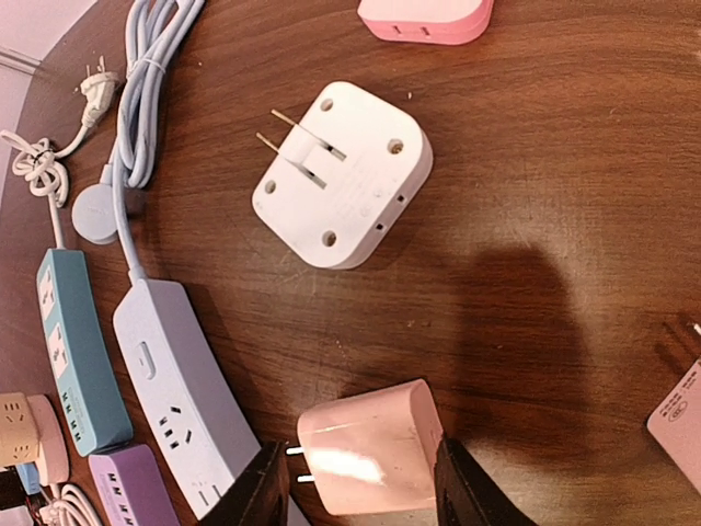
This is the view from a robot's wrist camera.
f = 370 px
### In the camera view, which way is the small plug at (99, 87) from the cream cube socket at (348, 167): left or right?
Left

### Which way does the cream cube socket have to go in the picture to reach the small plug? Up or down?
Up

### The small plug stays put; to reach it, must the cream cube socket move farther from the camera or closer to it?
Farther

